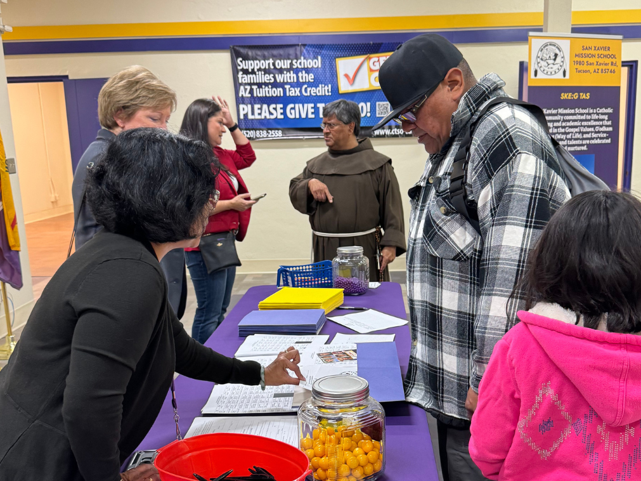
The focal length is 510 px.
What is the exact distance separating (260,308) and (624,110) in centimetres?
564

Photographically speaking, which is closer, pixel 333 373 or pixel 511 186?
pixel 511 186

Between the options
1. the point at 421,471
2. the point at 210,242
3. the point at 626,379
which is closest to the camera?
the point at 626,379

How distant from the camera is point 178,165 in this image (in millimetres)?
1032

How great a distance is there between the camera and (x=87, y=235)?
1910mm

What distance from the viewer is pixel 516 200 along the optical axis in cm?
111

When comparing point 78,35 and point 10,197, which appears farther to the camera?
point 78,35

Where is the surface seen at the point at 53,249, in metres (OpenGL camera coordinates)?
(-3.90, -0.13, -7.72)

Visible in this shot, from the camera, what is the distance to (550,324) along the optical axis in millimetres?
849

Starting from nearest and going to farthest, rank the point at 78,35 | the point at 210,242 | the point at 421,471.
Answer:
the point at 421,471 → the point at 210,242 → the point at 78,35

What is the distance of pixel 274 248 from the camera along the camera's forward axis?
6100 mm

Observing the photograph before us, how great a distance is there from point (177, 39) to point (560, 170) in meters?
5.44

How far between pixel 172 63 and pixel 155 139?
5.25m

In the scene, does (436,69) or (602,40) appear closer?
(436,69)

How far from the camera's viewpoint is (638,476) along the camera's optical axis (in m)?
0.87

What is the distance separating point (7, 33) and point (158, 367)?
19.9ft

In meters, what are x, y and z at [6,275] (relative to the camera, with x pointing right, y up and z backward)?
(-2.16, -0.24, -3.66)

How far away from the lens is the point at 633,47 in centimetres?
561

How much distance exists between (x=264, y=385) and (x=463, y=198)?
717 mm

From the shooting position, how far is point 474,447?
3.21 feet

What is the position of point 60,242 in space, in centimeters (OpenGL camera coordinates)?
(-402, -3, -815)

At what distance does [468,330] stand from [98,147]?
1.47m

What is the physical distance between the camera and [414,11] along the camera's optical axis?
18.4 feet
